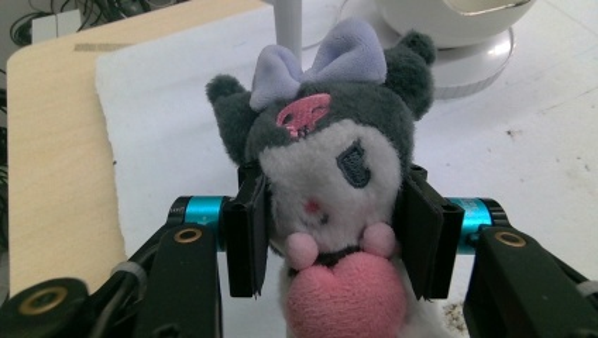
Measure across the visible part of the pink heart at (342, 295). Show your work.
Actual size ≈ 2.8 cm
Opposite edges: (288, 295), (404, 295)
Size in pixels = 404 - 288 = 116 px
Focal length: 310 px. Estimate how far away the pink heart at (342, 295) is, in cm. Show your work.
Distance = focal length · actual size / size in pixels = 310 · 2.8 / 116 = 7.5 cm
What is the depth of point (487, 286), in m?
0.068
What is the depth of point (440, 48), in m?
0.278
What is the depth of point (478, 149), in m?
0.243
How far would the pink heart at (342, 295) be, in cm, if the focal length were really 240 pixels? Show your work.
Distance = focal length · actual size / size in pixels = 240 · 2.8 / 116 = 5.8 cm
